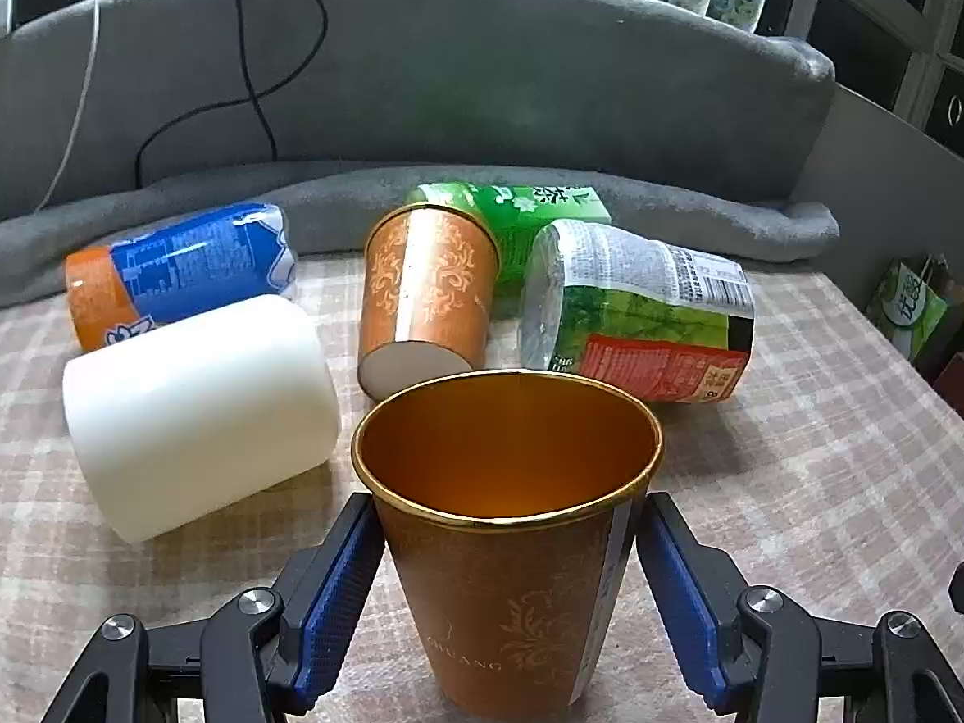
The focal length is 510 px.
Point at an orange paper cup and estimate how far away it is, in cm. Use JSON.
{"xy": [431, 261], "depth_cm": 21.6}
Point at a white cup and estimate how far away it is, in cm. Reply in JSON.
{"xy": [190, 416], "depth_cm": 13.6}
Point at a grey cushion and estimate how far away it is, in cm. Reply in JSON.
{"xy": [445, 61], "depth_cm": 28.8}
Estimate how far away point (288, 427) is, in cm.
15.9
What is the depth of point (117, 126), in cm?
23.6
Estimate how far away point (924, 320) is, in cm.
52.5
